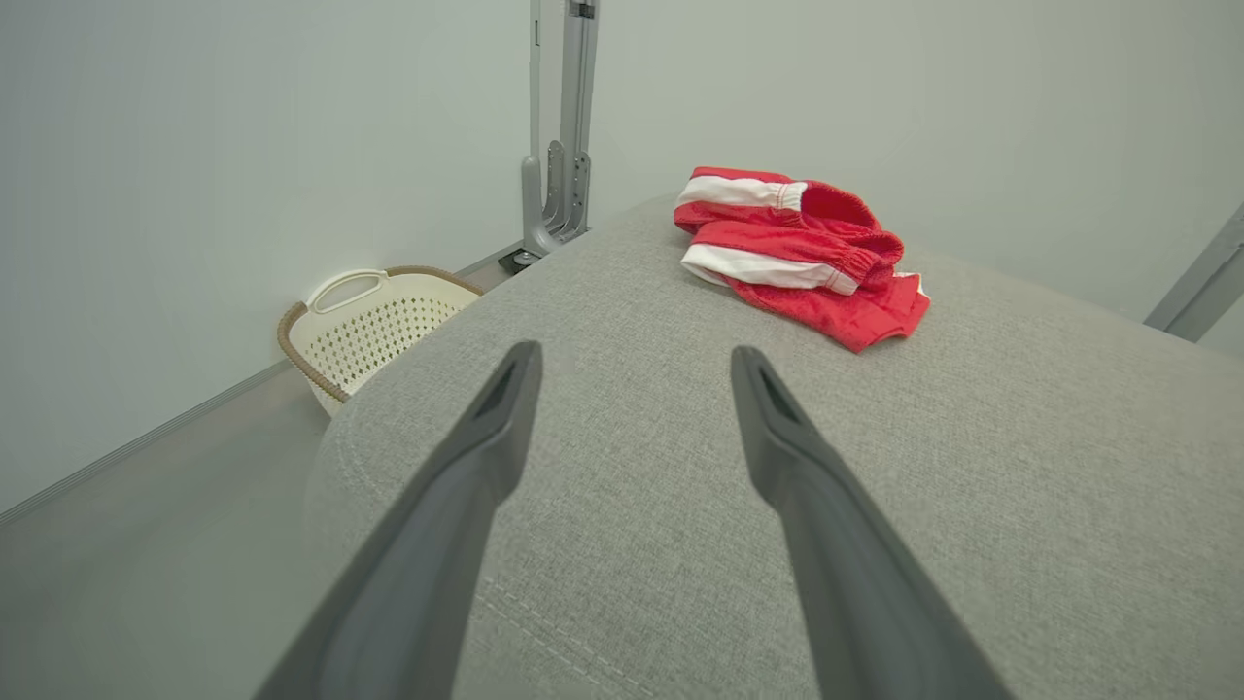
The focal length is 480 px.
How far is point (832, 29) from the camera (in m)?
0.62
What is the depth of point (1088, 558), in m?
0.20
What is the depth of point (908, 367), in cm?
28.4
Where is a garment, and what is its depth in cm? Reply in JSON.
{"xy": [792, 244], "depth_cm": 30.3}
